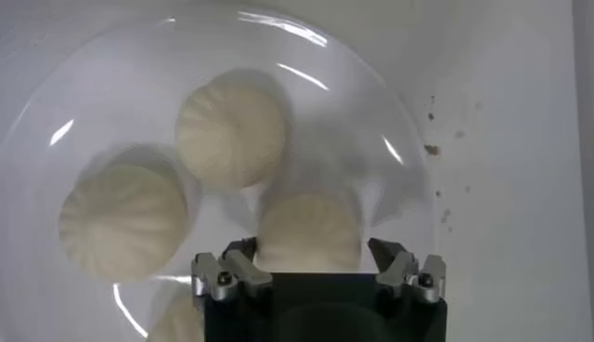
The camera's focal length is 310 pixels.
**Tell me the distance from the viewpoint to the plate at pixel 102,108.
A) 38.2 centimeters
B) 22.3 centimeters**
B

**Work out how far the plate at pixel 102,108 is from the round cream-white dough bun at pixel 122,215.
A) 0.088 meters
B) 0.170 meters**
A

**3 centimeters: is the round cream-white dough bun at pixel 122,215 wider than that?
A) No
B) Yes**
B

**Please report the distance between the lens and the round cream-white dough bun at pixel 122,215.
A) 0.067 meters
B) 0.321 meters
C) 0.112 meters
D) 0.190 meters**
D

